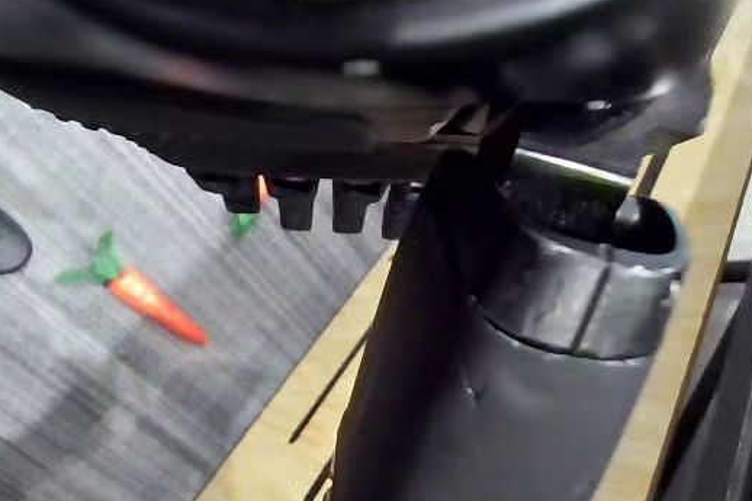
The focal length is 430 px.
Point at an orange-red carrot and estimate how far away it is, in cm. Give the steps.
Location: (131, 286)
Endpoints: (118, 277), (205, 342)
Apparent size = √((205 - 118)² + (342 - 277)²) = 109 px
Physical size ≈ 15.0 cm
Distance from the camera = focal length · physical size / apparent size = 430 · 15.0 / 109 = 59.2 cm
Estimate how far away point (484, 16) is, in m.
0.04
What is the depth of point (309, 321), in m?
0.74
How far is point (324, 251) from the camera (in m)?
0.76
